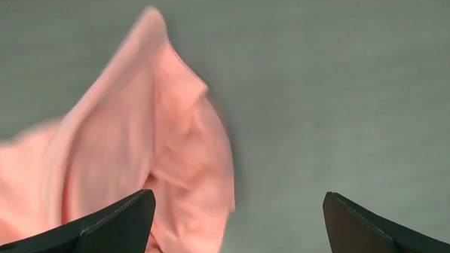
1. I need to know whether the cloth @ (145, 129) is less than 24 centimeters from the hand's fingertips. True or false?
true
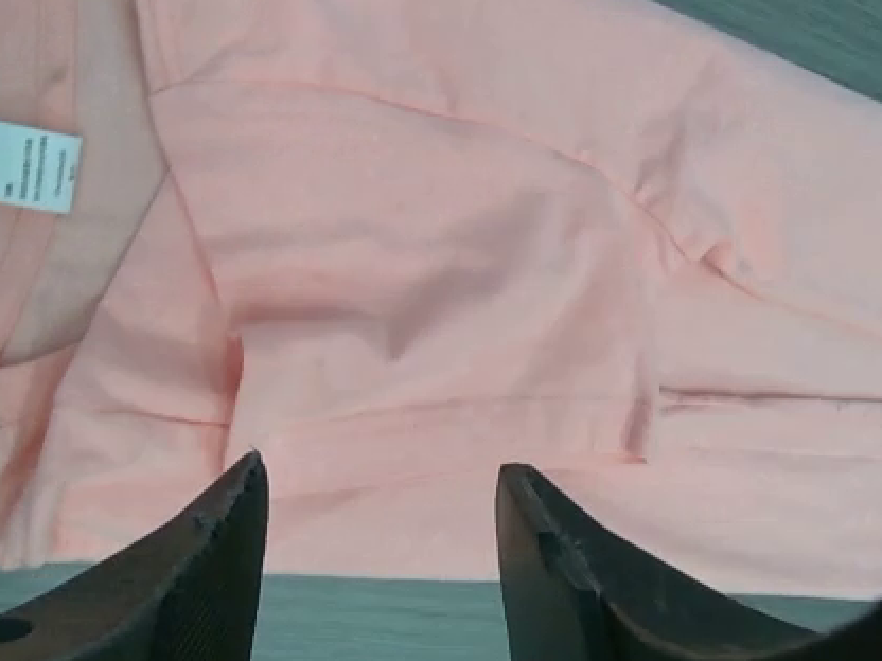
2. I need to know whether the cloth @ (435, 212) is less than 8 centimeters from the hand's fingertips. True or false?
false
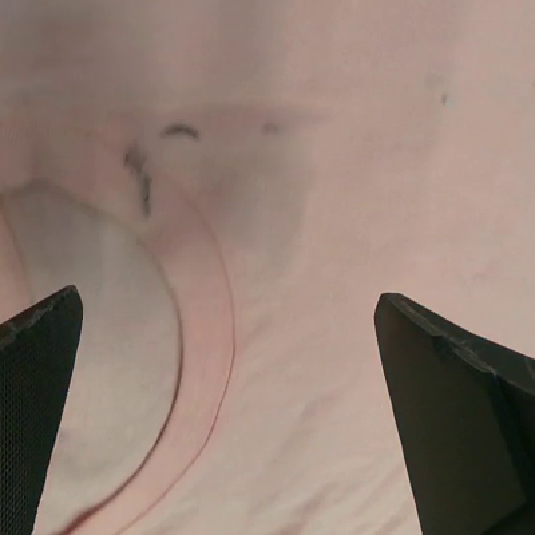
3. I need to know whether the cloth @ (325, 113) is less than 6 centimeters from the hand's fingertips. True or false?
false
